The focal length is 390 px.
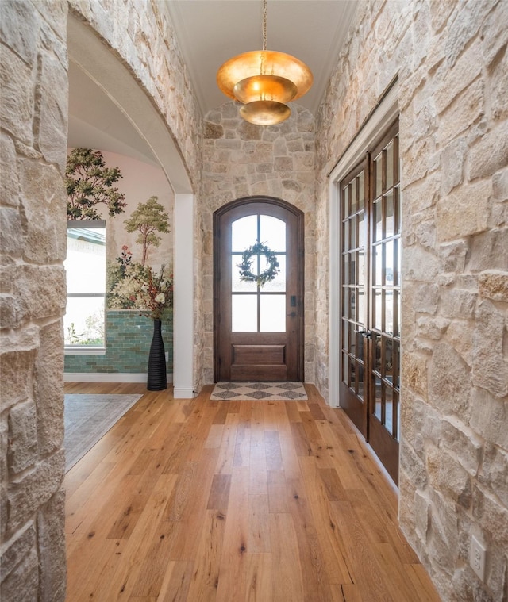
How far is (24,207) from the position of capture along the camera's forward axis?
3.53ft

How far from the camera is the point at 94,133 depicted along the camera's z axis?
4.20 m

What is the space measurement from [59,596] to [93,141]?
14.5 feet

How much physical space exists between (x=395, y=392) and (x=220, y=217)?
10.3ft

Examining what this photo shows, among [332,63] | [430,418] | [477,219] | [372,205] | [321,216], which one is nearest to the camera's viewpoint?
[477,219]

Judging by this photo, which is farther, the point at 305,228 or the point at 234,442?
the point at 305,228

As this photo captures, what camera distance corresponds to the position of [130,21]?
2.01m

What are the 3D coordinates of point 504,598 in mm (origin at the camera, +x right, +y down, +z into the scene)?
(730, 868, 1139)

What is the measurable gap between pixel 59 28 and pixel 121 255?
3814 mm

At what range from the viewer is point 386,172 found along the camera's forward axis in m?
2.56

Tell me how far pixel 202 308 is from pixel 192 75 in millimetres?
2466

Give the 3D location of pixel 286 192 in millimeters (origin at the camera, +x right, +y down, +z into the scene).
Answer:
(389, -1317, 4730)

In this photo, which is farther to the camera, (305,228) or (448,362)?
(305,228)

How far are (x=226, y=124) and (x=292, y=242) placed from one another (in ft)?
5.28

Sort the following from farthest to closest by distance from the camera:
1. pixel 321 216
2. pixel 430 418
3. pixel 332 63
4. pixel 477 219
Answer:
1. pixel 321 216
2. pixel 332 63
3. pixel 430 418
4. pixel 477 219

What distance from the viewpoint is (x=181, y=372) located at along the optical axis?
4227 millimetres

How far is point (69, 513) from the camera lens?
81.9 inches

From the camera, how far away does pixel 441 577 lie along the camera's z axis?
1.51 metres

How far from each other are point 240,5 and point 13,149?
108 inches

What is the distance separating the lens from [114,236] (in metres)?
4.89

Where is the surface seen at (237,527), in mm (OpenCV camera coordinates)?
(-81, 1127, 1939)

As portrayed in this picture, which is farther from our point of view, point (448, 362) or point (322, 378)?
point (322, 378)

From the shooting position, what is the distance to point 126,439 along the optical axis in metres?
3.10
